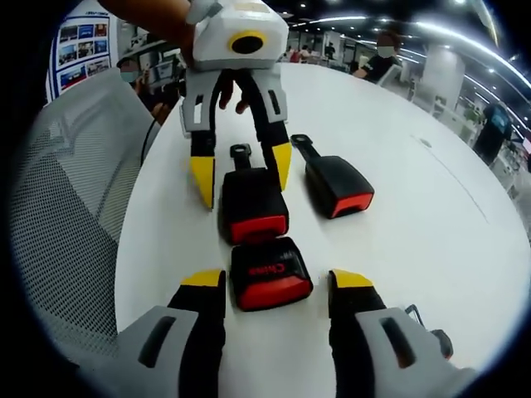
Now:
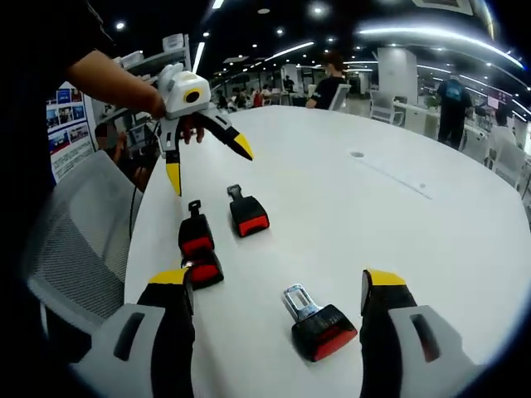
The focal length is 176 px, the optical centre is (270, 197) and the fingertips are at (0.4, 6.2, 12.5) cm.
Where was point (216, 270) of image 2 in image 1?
[301, 280]
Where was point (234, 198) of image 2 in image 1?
[310, 154]
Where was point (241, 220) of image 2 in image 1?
[340, 196]
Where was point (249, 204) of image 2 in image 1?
[344, 170]
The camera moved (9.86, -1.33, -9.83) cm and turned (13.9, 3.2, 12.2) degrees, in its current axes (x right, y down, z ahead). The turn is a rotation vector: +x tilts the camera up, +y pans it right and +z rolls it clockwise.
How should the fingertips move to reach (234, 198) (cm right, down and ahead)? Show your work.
Same point in image 1: (310, 154)
Lens distortion: small
Corrected for the turn = (310, 154) rotated by (-13.9, -3.2, -12.2) degrees = (294, 191)
Disparity in x = 294 - 234 = 60 px
Pixels from centre = 294 - 270 = 24 px
Depth = (focal length · move right - pixels from centre · move ahead) / disparity = (176 · 9.86 - 24 · (-9.83)) / 60 = (1735.36 - (-235.92)) / 60 = 1971.28 / 60 = 32.9 cm
Right of the camera ≈ -6.9 cm
Down from the camera ≈ 0.2 cm
From the fingertips = (right, down, depth) - fingertips = (-6.9, 0.2, 32.9) - (0.4, 6.2, 12.5) = (-7.3, -6.0, 20.4) cm
Between the fingers? no
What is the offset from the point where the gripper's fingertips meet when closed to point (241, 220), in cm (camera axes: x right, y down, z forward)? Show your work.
Same point in image 1: (340, 196)
Lens distortion: small
Corrected for the turn = (340, 196) rotated by (-13.9, -3.2, -12.2) degrees = (333, 225)
Disparity in x = 333 - 241 = 92 px
Pixels from centre = 333 - 270 = 63 px
Depth = (focal length · move right - pixels from centre · move ahead) / disparity = (176 · 9.86 - 63 · (-9.83)) / 92 = (1735.36 - (-619.29)) / 92 = 2354.65 / 92 = 25.6 cm
Right of the camera ≈ -4.4 cm
Down from the camera ≈ 3.5 cm
From the fingertips = (right, down, depth) - fingertips = (-4.4, 3.5, 25.6) - (0.4, 6.2, 12.5) = (-4.8, -2.7, 13.1) cm
Between the fingers? no
